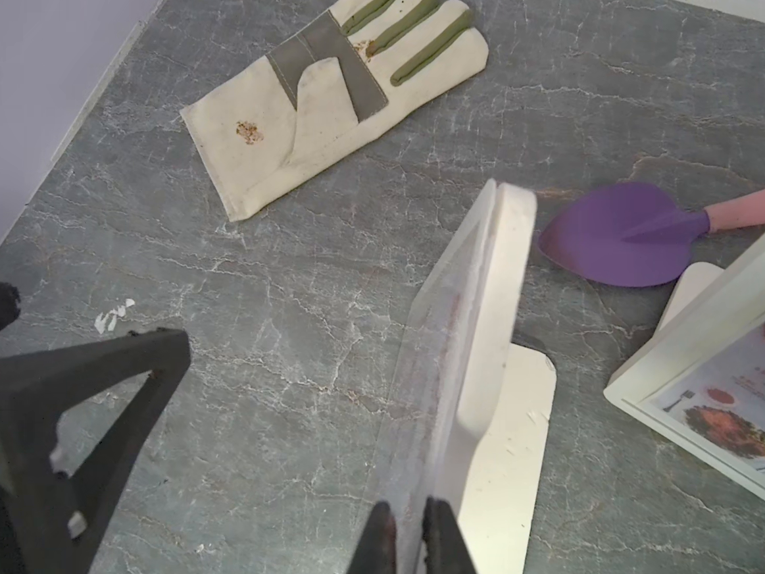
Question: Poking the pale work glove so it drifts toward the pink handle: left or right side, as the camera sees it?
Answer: Left.

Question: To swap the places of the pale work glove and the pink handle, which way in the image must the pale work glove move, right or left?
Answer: Right.

